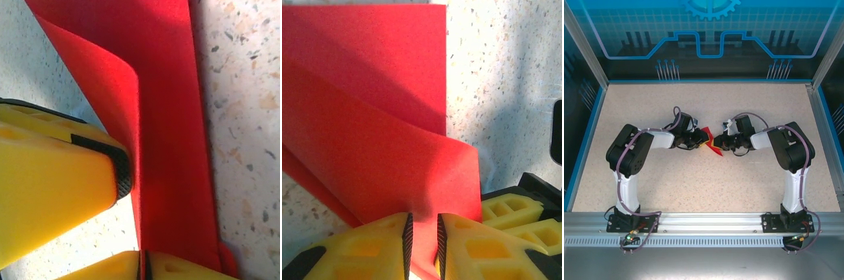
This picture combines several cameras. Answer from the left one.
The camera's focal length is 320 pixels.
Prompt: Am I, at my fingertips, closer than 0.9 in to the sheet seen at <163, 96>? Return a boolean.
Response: False

